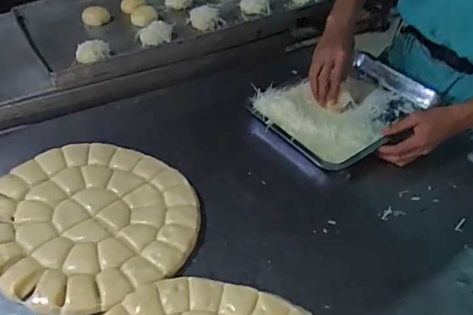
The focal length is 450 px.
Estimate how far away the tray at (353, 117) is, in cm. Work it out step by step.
Edge pixels: (248, 109), (438, 97)
Physical size: about 38.0 cm
Size in pixels = sqrt((438 - 248)^2 + (109 - 97)^2) = 190 px
Depth = focal length * physical size / size in pixels = 450 * 38.0 / 190 = 90.0 cm
